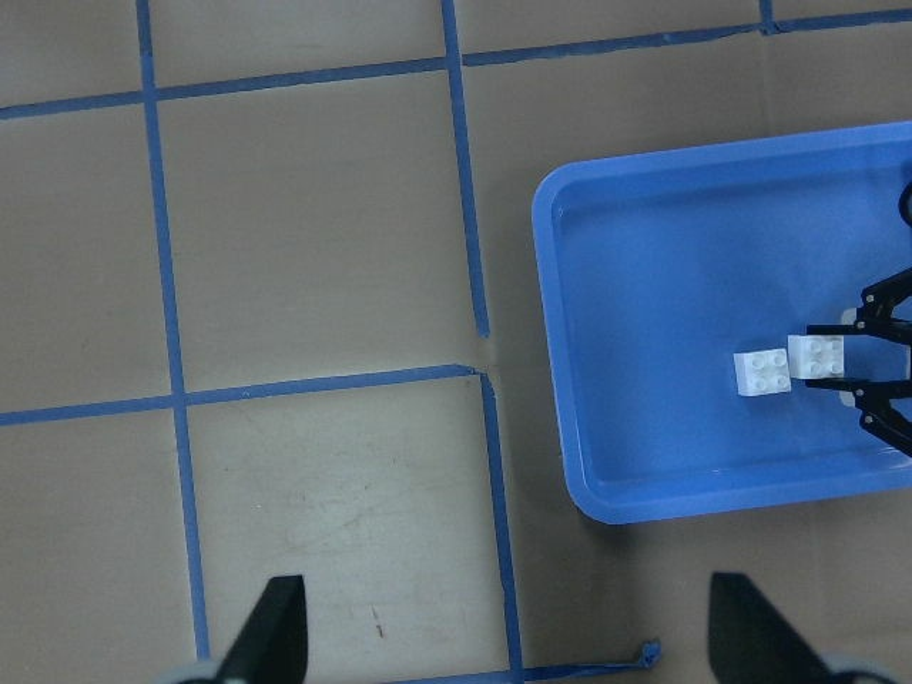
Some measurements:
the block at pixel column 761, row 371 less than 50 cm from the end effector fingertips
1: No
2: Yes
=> 2
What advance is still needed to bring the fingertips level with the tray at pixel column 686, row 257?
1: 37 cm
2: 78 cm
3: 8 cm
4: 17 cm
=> 1
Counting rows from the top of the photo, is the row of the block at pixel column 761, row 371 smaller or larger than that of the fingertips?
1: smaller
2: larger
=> 1
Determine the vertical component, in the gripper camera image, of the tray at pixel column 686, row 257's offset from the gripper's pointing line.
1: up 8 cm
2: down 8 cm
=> 1
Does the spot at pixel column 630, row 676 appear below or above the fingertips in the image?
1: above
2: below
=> 2
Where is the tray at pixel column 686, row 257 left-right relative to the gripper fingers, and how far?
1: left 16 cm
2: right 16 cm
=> 2
